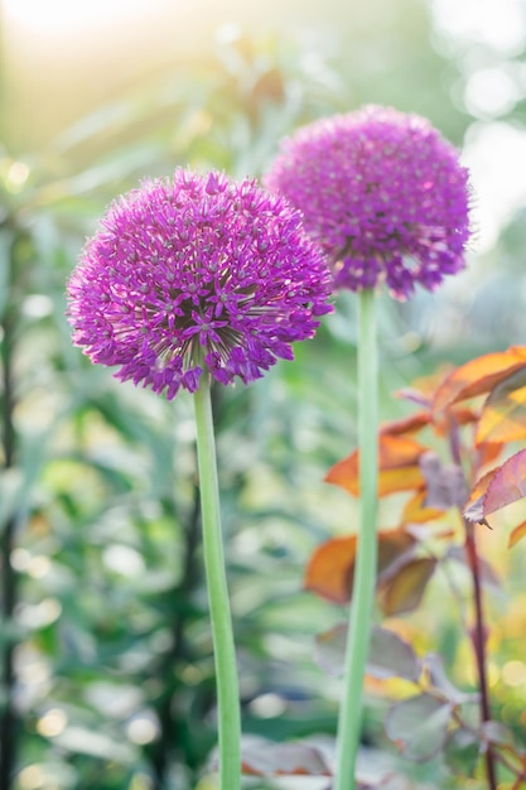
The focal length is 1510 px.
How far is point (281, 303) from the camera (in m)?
0.536
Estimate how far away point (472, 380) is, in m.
0.617
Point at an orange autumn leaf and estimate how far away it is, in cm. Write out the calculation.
Position in the image: (342, 563)
Endpoints: (304, 583), (411, 535)
Apparent size = sqrt((411 - 304)^2 + (583 - 535)^2) = 117 px
Physical size: about 5.4 cm
Depth = focal length * physical size / apparent size = 1510 * 5.4 / 117 = 69.7 cm
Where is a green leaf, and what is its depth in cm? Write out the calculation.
Position in the image: (379, 654)
Endpoints: (315, 646), (419, 663)
Apparent size = sqrt((419 - 315)^2 + (663 - 646)^2) = 105 px
Physical size: about 4.6 cm
Depth = focal length * physical size / apparent size = 1510 * 4.6 / 105 = 66.2 cm
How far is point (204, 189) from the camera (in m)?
0.549
